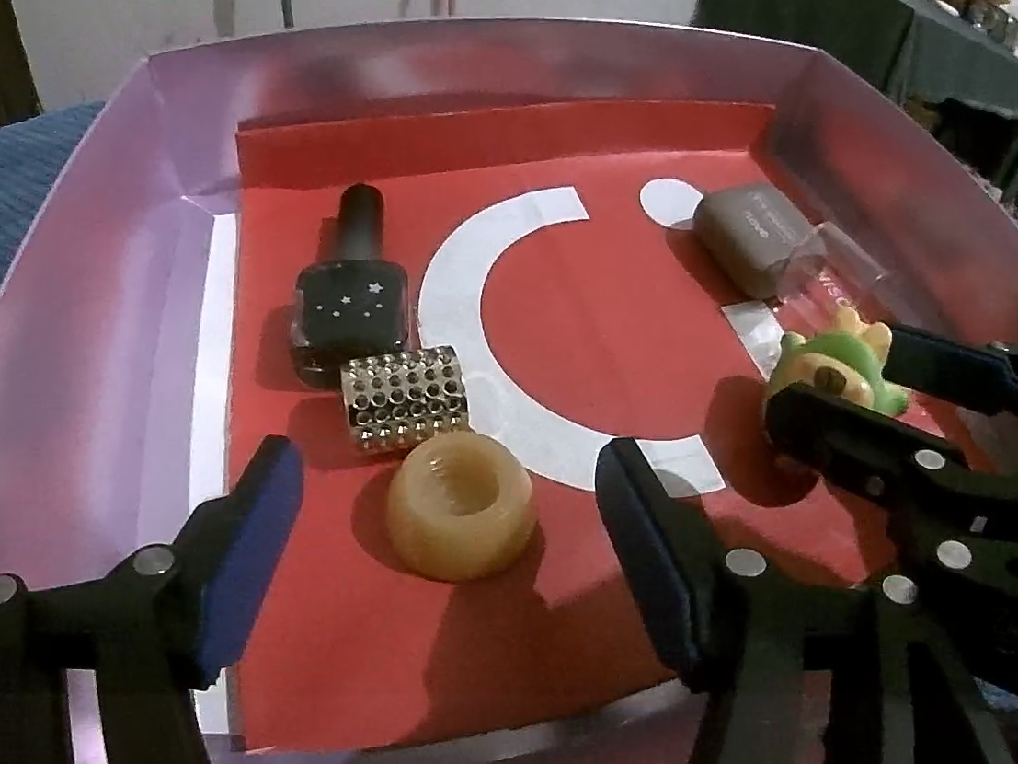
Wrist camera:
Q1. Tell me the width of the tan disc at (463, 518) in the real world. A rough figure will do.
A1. 3 cm

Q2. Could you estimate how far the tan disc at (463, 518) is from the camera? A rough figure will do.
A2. 12 cm

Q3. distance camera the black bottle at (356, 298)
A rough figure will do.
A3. 16 cm

